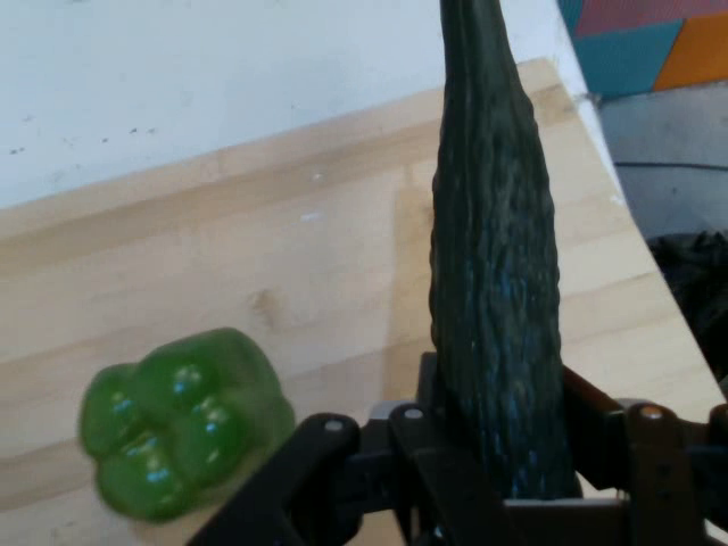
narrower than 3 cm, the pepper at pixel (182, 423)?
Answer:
no
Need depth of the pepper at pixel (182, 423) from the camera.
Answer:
about 24.4 cm
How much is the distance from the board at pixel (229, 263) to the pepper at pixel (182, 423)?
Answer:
about 12.8 cm
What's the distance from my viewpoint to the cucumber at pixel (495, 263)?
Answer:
about 14.9 cm
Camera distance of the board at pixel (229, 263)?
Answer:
about 35.7 cm
